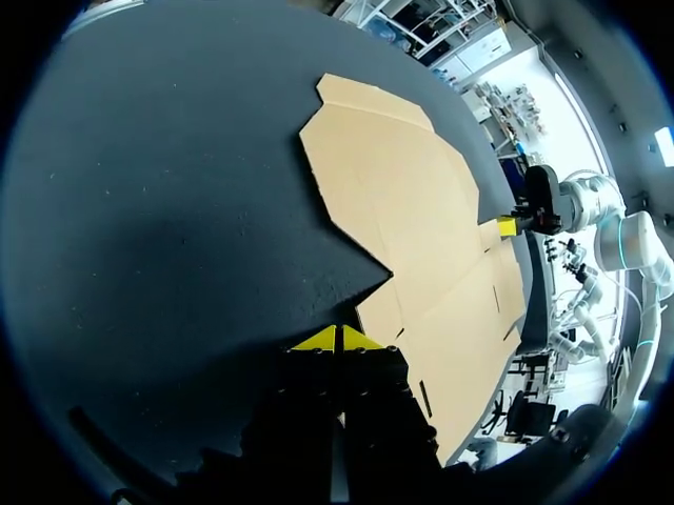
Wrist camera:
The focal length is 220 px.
i need the depth for the spot at 415,344
13.7 cm
i need the depth for the spot at 192,93
9.2 cm
i need the depth for the spot at 216,163
9.5 cm
